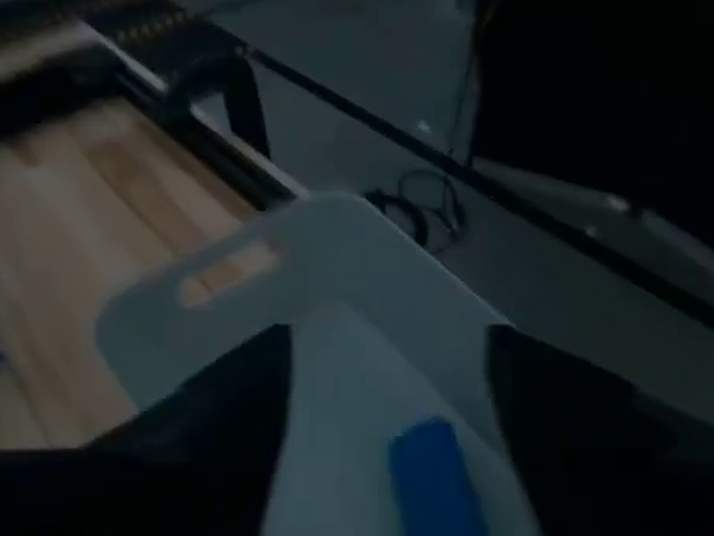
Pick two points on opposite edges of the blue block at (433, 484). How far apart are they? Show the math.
Actual size ≈ 3.4 cm
Edges: (395, 496), (468, 474)
Size in the image = sqrt((468 - 395)^2 + (496 - 474)^2) = 76 px
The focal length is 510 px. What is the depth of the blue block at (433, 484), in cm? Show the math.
Depth = focal length * actual size / size in the image = 510 * 3.4 / 76 = 22.8 cm
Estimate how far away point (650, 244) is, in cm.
148.5
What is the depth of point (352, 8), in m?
2.58
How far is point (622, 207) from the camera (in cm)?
159.5
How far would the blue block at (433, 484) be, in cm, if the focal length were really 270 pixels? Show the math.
Depth = focal length * actual size / size in the image = 270 * 3.4 / 76 = 12.1 cm
